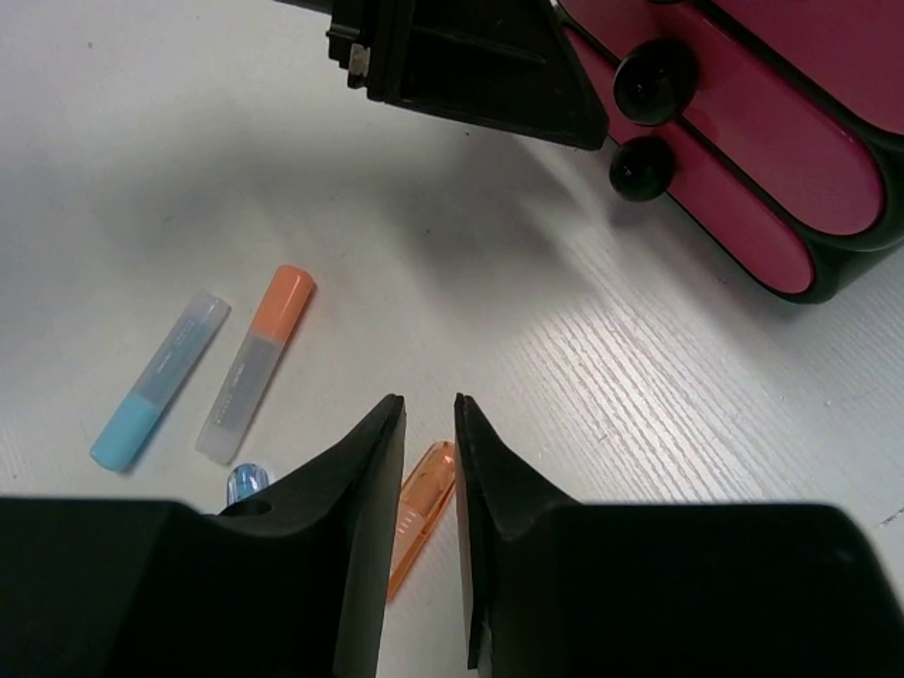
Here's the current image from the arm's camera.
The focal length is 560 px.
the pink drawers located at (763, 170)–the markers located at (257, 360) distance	10.4 inches
